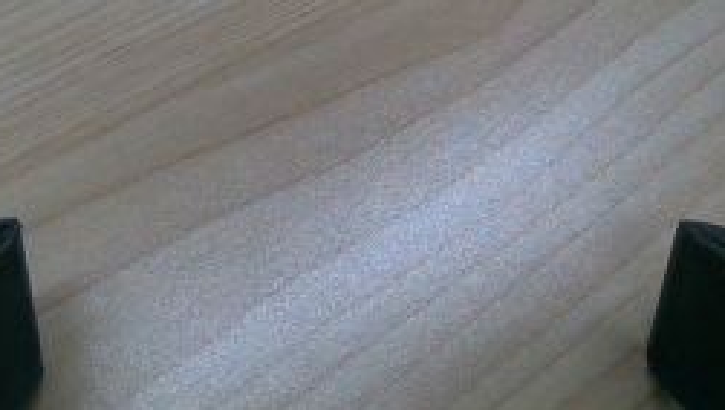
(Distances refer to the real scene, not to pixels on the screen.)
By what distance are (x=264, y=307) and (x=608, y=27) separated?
8.7 centimetres

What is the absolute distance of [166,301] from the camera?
9.4 cm

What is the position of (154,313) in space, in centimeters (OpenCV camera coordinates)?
(-3.2, 1.7, 9.3)

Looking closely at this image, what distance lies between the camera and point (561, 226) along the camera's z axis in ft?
0.352

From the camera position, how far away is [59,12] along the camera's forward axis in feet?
0.387

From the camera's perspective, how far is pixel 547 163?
113mm

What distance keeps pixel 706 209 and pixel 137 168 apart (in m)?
0.097

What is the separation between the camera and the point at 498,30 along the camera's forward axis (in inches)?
4.95

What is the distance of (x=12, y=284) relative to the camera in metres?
0.073

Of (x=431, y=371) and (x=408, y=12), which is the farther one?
(x=408, y=12)

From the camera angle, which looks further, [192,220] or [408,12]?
[408,12]

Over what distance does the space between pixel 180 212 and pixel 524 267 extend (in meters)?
0.057

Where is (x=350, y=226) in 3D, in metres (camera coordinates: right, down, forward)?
(-0.002, 0.004, 0.103)

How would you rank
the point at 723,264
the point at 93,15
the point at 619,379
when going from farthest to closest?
the point at 93,15 > the point at 619,379 > the point at 723,264

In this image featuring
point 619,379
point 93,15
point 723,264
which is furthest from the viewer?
point 93,15

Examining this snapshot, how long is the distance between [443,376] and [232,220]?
0.041 meters

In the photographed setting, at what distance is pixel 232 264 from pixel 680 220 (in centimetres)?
7.5

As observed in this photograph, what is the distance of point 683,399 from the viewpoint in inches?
3.52

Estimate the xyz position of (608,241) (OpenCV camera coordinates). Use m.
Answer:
(0.040, 0.006, 0.107)

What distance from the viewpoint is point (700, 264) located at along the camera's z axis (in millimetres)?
79

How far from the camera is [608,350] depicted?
98mm

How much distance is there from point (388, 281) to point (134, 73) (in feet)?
0.197

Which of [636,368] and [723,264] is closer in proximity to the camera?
[723,264]
